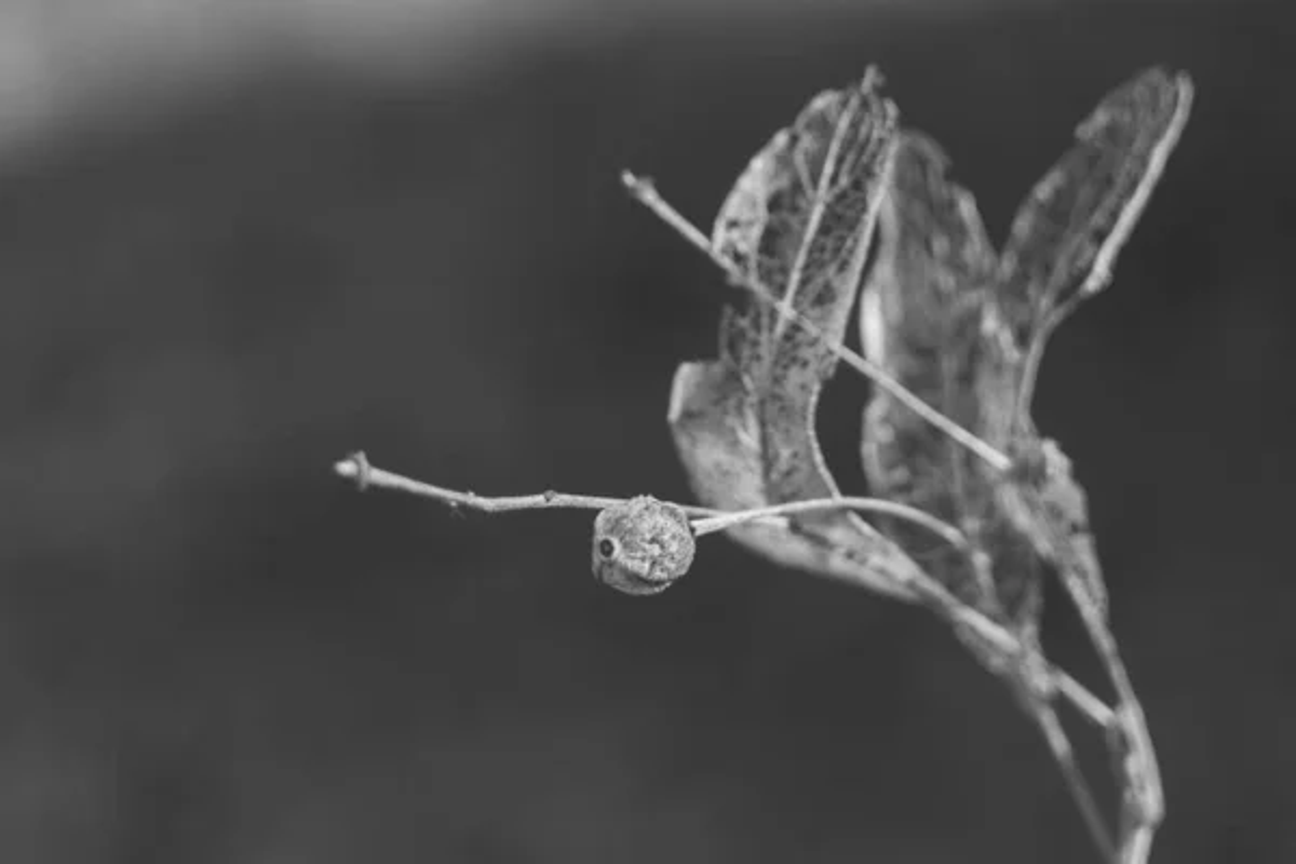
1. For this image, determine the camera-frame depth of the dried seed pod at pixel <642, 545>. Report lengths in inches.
It's about 7.0 inches away.
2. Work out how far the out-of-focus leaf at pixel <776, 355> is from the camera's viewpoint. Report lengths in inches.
About 8.2 inches.
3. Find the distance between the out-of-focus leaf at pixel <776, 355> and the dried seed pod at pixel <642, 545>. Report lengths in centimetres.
It's about 3.5 centimetres.
